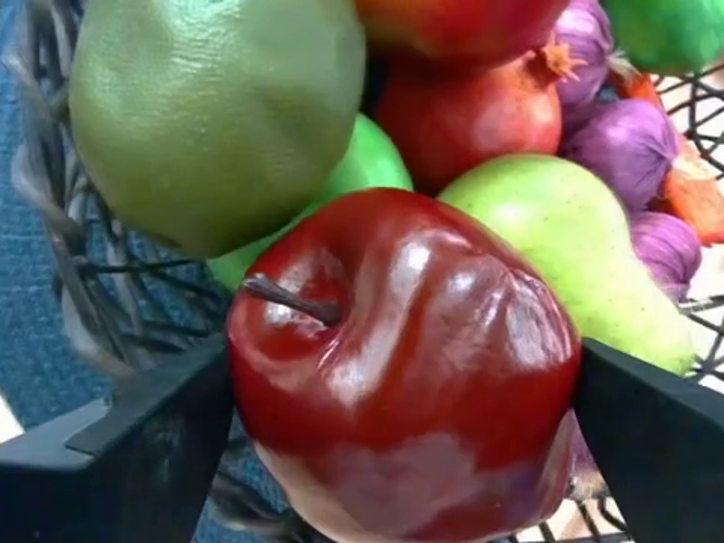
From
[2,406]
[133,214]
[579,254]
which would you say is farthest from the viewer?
[2,406]

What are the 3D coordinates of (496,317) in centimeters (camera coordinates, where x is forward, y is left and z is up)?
(8.6, -2.4, -0.8)

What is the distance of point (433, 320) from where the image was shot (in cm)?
8.5

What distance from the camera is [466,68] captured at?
0.148 meters

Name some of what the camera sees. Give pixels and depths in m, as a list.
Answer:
- stem (287, 297): 0.094 m
- red apple (403, 362): 0.083 m

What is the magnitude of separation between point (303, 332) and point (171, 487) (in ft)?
0.110

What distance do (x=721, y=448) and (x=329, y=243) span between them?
2.79 inches

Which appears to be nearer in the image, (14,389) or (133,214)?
(133,214)

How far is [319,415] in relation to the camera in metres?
0.085

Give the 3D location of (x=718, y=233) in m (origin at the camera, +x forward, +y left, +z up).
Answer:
(0.226, -0.168, 0.018)

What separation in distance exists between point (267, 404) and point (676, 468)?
6.8 cm

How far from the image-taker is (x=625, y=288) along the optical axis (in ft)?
0.447

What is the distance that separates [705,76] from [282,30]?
417 millimetres

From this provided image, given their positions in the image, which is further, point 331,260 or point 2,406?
point 2,406

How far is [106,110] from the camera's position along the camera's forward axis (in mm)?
104

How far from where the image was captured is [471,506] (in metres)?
0.091

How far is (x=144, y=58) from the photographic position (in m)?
0.102

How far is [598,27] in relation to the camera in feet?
0.636
